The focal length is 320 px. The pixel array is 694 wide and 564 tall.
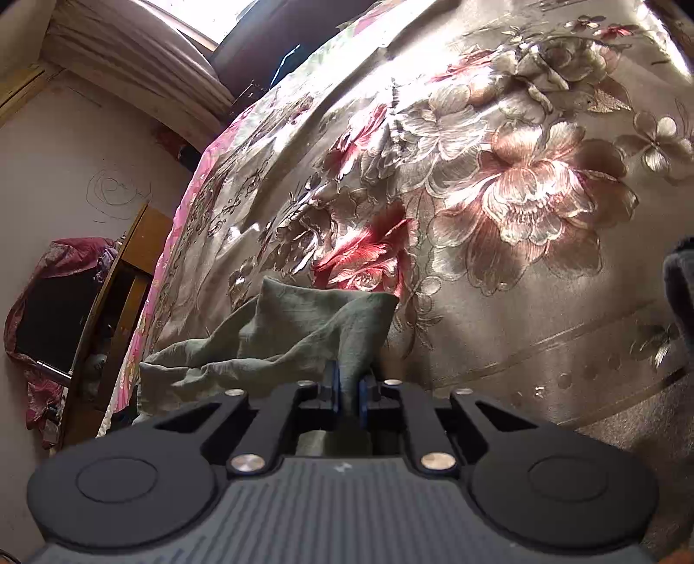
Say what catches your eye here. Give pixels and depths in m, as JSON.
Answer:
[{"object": "floral bedspread", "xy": [519, 194], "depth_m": 0.143}]

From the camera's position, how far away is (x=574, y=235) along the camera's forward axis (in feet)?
0.37

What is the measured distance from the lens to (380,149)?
0.817 feet

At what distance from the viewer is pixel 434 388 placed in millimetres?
135

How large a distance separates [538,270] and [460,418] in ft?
0.27

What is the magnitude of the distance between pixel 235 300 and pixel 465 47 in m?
0.36

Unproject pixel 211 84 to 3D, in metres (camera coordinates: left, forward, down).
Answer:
(0.845, 1.681, -1.363)

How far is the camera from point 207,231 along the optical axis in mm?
585

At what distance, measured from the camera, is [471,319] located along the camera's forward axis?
0.448 ft

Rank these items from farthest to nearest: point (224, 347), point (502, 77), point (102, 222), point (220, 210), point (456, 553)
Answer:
point (102, 222)
point (220, 210)
point (224, 347)
point (502, 77)
point (456, 553)

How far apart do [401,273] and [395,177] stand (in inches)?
3.18

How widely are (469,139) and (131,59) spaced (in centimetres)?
253.7

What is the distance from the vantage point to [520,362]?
0.360 feet

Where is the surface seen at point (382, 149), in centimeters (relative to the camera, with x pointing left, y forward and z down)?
(-3.5, 24.8, -11.7)

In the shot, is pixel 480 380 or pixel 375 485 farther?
pixel 480 380

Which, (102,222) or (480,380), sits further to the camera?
(102,222)

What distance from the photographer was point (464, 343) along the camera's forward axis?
0.13 metres

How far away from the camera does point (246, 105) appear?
5.264 feet
